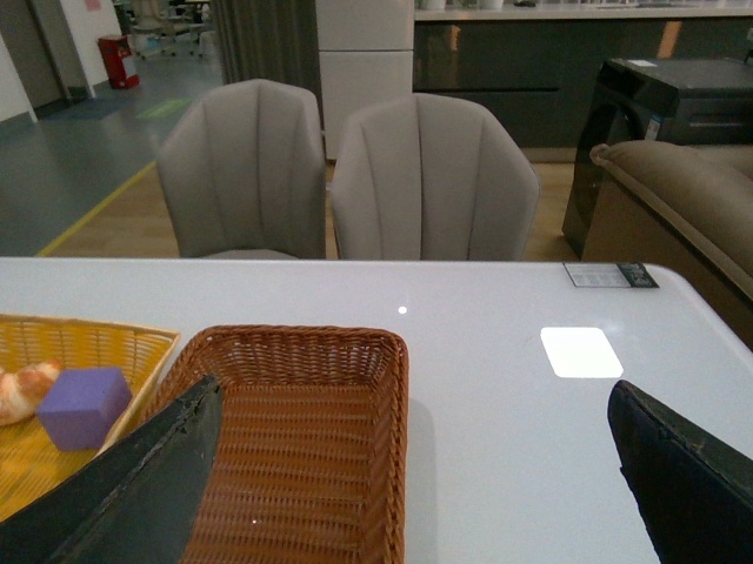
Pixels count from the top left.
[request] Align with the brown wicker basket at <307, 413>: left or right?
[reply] left
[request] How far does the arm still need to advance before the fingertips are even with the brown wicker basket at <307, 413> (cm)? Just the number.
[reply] 29.6
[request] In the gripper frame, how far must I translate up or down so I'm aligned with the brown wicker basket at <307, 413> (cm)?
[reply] down 30.2
